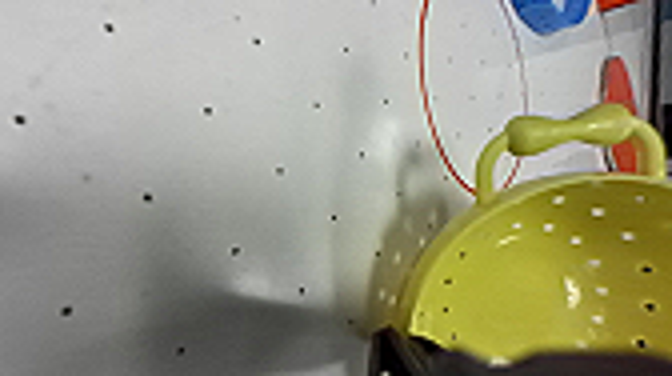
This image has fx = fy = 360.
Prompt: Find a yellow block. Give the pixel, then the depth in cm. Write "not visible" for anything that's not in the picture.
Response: not visible

